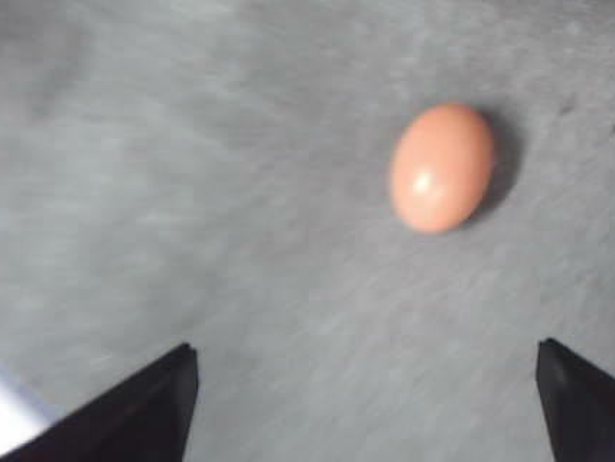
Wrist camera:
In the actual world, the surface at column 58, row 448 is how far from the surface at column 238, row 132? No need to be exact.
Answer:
The distance is about 291 mm.
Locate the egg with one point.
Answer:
column 442, row 168
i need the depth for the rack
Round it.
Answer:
There isn't a rack in this view.
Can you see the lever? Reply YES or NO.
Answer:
NO
